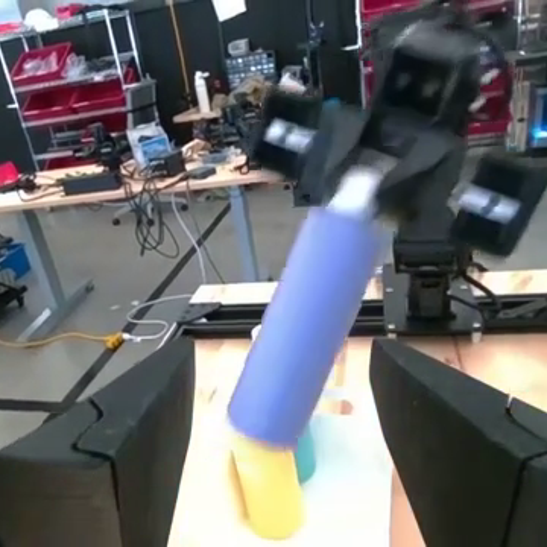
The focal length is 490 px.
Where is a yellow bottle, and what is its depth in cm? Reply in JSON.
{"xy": [269, 485], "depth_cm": 40.1}
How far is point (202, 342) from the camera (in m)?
0.754
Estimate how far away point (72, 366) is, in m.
2.386
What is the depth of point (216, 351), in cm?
72.5
